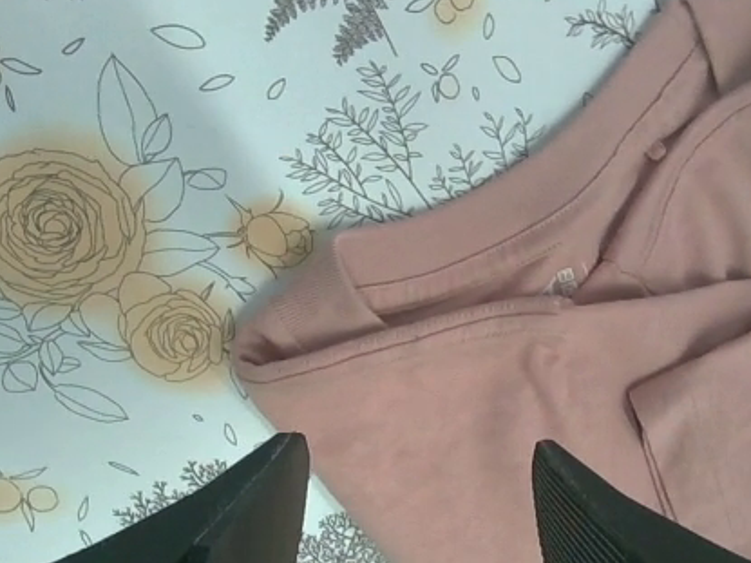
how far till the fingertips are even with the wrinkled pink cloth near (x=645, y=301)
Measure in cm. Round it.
8
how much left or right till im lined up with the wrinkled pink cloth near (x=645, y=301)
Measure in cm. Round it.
7 right
